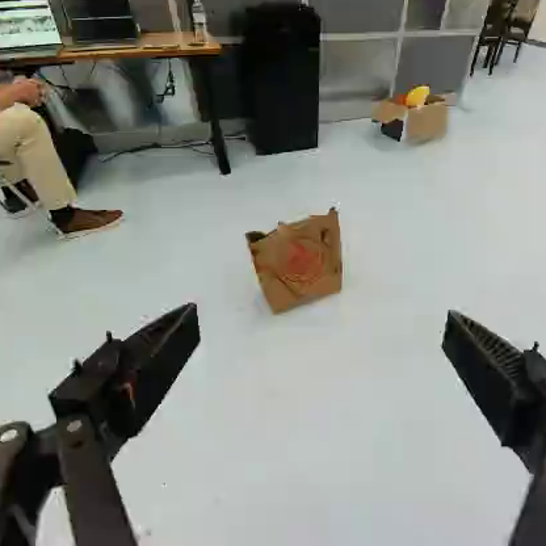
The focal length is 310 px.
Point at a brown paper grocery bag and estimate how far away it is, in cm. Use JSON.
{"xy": [297, 260], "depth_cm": 109.7}
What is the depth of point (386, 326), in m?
1.108
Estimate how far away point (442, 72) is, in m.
2.724
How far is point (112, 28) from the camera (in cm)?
138.9
